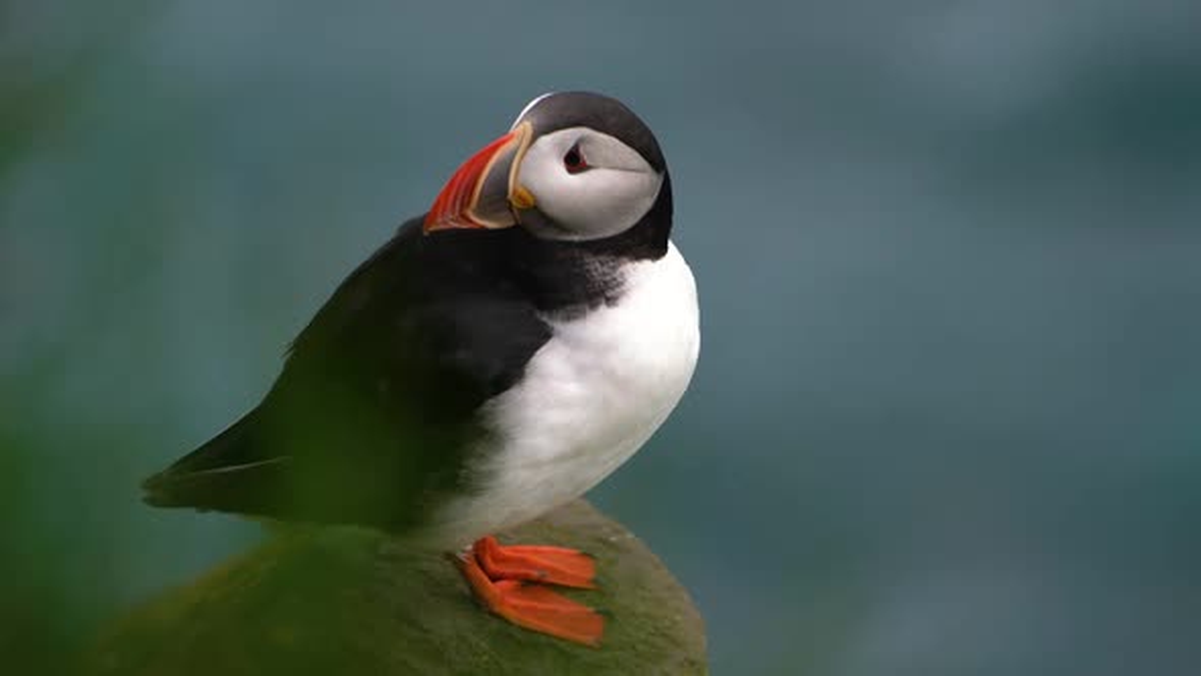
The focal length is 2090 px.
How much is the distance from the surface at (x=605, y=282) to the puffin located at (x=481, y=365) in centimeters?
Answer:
5.4 centimetres
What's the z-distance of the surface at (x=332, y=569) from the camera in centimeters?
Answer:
38.4 centimetres
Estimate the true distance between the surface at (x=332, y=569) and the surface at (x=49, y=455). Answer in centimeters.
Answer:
5.5 centimetres
